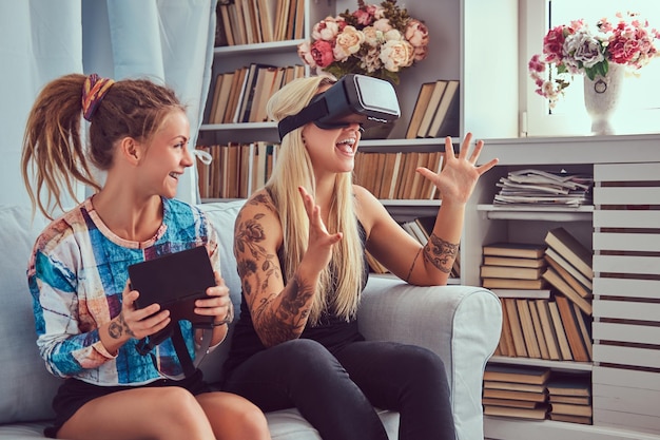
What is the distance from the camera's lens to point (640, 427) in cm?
239

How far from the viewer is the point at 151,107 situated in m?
1.44

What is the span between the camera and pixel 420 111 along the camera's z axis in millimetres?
2795

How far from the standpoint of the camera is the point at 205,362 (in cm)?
178

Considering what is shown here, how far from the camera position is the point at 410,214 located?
291 cm

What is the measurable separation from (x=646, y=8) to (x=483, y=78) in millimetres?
637

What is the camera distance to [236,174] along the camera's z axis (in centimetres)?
317

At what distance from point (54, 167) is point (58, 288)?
0.79ft

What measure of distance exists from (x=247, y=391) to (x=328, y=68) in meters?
1.53

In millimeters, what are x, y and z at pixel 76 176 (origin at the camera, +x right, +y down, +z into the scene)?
(-474, -81, 1485)

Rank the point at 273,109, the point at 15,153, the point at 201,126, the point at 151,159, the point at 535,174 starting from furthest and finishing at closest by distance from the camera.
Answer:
the point at 201,126
the point at 535,174
the point at 15,153
the point at 273,109
the point at 151,159

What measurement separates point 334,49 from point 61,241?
1584 millimetres

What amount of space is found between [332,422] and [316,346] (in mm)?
157

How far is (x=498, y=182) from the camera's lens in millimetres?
2787

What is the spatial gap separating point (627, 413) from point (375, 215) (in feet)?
3.60

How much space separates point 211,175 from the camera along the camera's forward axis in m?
3.22

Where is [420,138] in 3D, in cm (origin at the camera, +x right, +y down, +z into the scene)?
(32, -29, 279)

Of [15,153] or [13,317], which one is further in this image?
[15,153]

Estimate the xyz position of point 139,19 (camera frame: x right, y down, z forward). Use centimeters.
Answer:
(-58, -61, 242)

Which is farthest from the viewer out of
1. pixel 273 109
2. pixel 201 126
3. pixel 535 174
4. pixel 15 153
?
pixel 201 126

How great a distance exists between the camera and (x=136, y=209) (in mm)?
1464

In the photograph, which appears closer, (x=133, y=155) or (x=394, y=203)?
(x=133, y=155)

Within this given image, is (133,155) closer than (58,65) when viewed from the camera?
Yes
